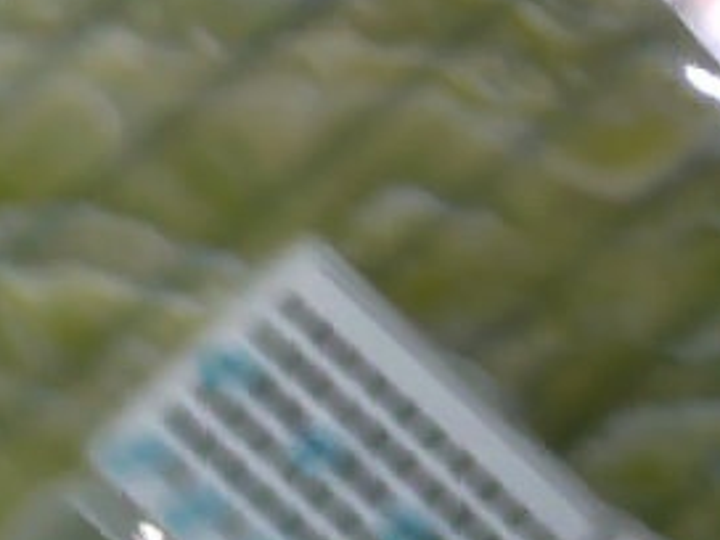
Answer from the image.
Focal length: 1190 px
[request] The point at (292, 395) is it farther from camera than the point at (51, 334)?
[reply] No.
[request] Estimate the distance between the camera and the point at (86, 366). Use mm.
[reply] About 388 millimeters.
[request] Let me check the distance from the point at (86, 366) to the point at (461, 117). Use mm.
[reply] 139 millimeters
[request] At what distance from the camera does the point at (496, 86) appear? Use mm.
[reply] The camera is 376 millimeters from the point at (496, 86).
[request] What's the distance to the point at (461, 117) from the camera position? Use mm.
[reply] Somewhere near 377 millimeters.
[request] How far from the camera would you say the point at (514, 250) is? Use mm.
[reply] I'd say 373 millimeters.
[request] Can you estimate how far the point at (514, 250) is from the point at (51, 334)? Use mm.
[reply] approx 145 millimeters
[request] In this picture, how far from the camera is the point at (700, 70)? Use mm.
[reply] The camera is 368 millimeters from the point at (700, 70).
